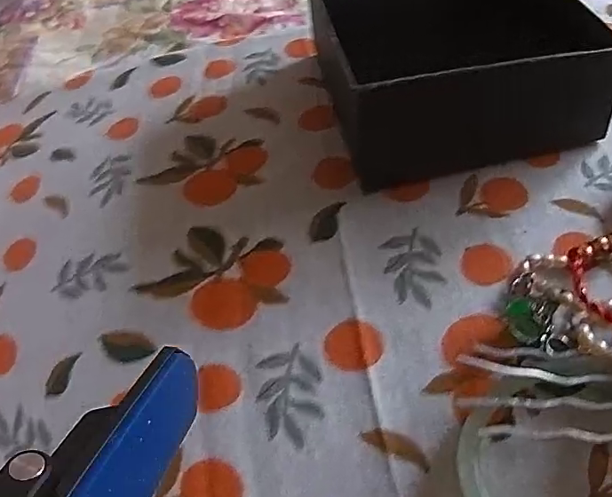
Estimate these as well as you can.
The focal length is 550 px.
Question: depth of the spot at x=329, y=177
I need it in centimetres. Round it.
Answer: 25 centimetres

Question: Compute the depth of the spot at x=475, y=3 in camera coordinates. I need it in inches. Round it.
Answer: 12 inches

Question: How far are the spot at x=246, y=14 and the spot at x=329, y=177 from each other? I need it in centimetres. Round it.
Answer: 86 centimetres

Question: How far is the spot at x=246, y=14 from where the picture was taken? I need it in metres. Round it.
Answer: 0.99 metres

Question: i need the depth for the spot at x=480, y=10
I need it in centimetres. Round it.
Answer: 29 centimetres

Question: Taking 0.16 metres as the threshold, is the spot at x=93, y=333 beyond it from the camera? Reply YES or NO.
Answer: YES

